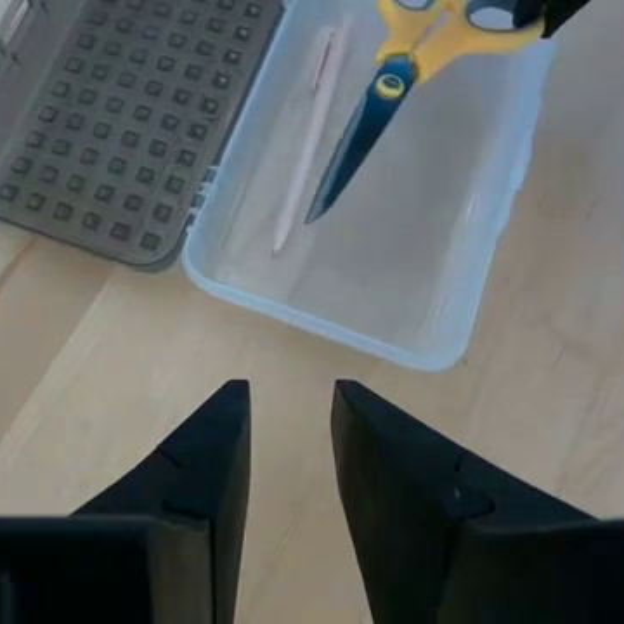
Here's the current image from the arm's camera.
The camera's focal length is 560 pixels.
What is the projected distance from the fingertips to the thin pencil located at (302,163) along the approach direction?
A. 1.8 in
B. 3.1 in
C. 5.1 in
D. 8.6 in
D. 8.6 in
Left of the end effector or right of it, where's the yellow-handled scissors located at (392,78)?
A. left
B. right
B. right
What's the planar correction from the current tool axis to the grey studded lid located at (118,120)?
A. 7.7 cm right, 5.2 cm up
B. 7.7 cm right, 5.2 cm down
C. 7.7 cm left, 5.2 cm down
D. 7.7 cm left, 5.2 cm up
D. 7.7 cm left, 5.2 cm up
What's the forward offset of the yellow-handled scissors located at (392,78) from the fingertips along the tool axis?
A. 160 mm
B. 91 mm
A. 160 mm
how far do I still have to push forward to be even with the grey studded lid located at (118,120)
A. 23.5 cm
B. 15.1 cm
A. 23.5 cm
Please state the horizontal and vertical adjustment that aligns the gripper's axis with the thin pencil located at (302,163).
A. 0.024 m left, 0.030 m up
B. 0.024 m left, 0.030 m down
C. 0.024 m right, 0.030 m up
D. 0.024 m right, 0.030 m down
C. 0.024 m right, 0.030 m up
